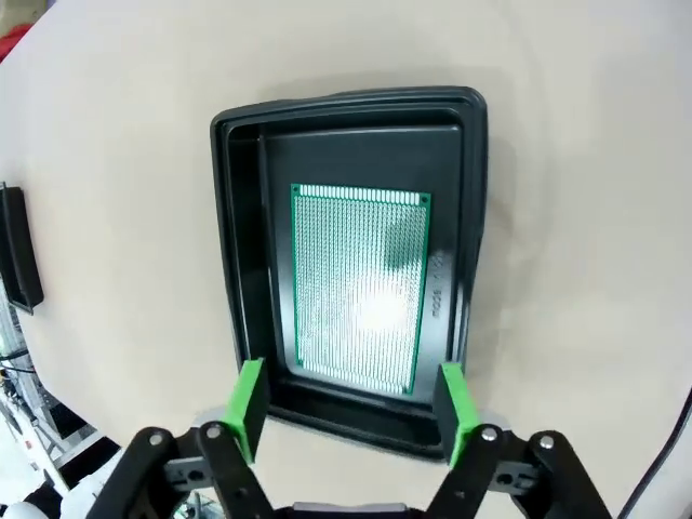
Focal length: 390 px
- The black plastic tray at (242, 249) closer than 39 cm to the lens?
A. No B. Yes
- B
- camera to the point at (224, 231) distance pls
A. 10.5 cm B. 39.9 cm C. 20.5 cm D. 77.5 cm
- C
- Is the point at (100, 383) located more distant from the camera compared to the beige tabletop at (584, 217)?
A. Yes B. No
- A
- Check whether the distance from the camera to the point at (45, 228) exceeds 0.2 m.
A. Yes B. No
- A
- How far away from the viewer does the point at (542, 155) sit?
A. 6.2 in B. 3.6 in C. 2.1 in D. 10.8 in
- A
